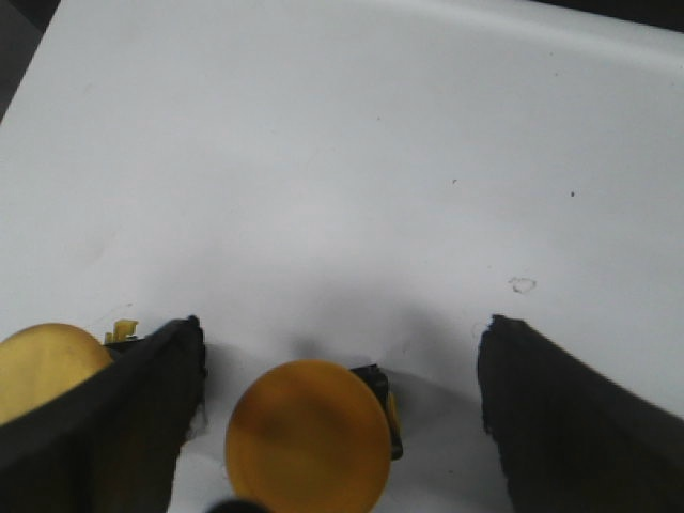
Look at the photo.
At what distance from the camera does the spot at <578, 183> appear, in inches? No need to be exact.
roughly 8 in
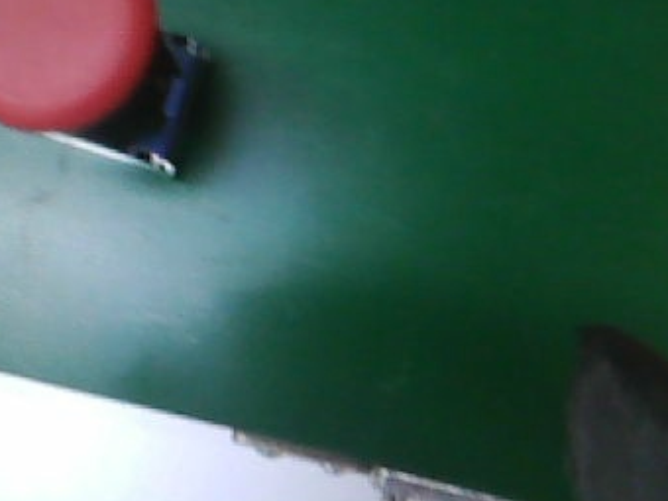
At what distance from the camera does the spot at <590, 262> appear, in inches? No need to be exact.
roughly 9 in
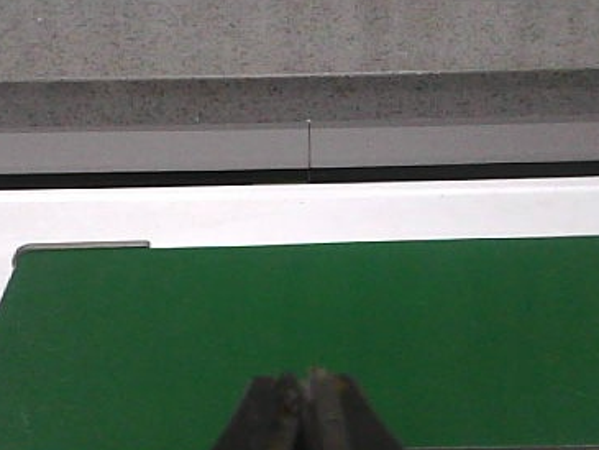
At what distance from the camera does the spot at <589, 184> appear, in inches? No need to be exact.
roughly 25 in
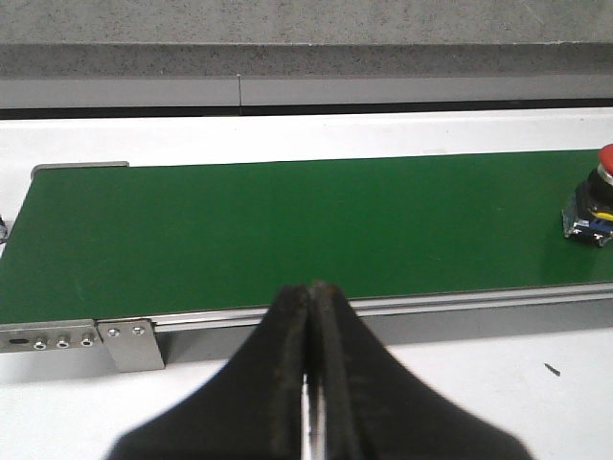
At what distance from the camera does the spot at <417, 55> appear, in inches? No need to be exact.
roughly 21 in
